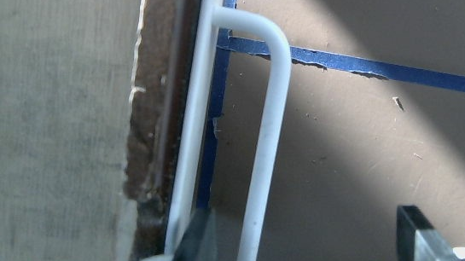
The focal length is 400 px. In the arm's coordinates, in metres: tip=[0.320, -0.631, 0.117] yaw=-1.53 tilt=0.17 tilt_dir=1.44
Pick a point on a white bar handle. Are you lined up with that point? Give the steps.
White bar handle: at (264, 156)
Where the gripper would land: (321, 150)
Offset right in the image ≈ -0.012 m
Offset up in the image ≈ 0.032 m
Image right, in the arm's axes = (cos(yaw), sin(yaw)) = (cos(-1.53), sin(-1.53)) = (0.041, -0.999)
Image up, in the arm's axes = (-sin(yaw), cos(yaw)) = (0.999, 0.041)
Move = offset right * image right + offset up * image up = -0.012 * (0.041, -0.999) + 0.032 * (0.999, 0.041) = (0.031, 0.013) m
Goal = tip + move = (0.320, -0.631) + (0.031, 0.013) = (0.351, -0.618) m
Length of the move = sqrt(0.031^2 + 0.013^2) = 0.034 m
Lined up (within 0.02 m)? 0.034 >= 0.02, so no
